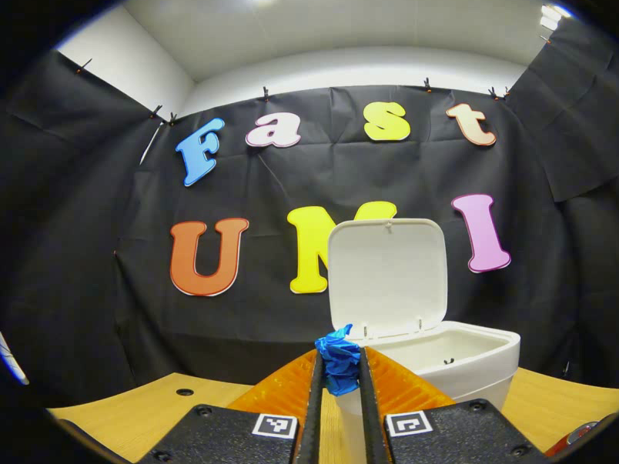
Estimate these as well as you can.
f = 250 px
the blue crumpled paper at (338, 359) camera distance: 12.7 centimetres.
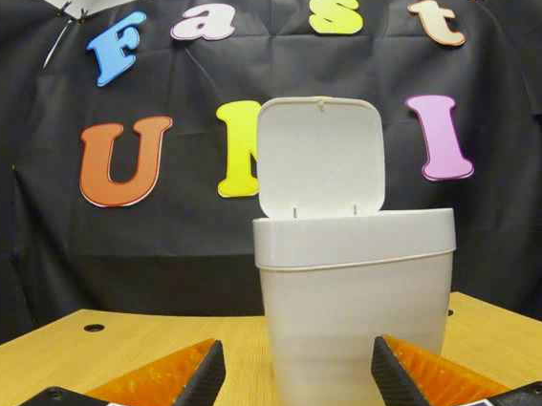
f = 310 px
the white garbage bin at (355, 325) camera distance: 21.3 centimetres.
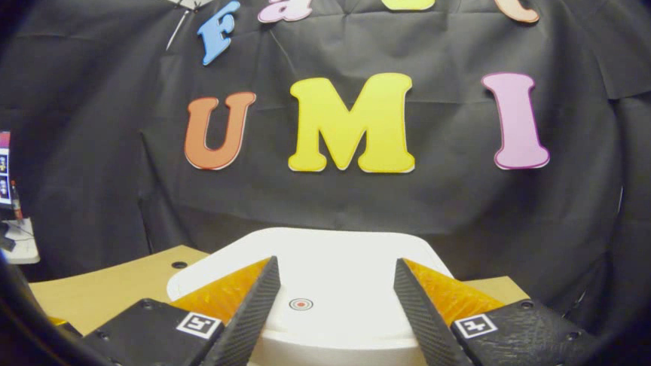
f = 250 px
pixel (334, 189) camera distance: 66.2 centimetres.
